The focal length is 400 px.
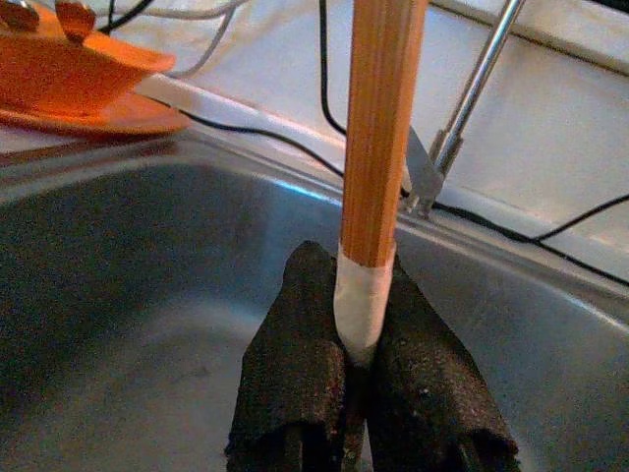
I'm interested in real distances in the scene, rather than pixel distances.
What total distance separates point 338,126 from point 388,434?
13.85 inches

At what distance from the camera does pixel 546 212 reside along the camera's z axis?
448mm

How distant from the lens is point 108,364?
0.308 m

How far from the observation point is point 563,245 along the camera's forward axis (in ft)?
1.452

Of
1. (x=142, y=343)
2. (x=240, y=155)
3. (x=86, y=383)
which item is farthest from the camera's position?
(x=240, y=155)

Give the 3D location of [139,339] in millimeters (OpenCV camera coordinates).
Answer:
(-151, 92, 338)

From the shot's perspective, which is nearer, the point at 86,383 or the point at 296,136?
the point at 86,383

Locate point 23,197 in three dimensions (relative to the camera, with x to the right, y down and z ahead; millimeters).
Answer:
(-150, -18, 202)

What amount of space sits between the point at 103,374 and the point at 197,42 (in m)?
0.345

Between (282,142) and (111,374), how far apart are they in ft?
0.934

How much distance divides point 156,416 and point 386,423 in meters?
0.301

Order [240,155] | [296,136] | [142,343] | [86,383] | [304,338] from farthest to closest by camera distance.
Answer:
1. [296,136]
2. [240,155]
3. [142,343]
4. [86,383]
5. [304,338]

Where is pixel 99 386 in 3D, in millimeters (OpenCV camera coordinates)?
(-163, 117, 299)

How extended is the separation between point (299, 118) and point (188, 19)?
0.153 meters

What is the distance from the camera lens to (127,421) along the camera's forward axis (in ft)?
0.967

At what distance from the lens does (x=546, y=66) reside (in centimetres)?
39.6

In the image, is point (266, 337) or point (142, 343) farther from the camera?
point (142, 343)

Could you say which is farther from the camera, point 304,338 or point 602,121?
point 602,121

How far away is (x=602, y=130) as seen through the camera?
16.10 inches

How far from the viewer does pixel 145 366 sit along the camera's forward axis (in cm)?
33.4

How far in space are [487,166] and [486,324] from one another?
17.7 centimetres

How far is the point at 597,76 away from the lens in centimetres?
39.2

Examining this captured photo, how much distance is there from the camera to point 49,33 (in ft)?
0.789
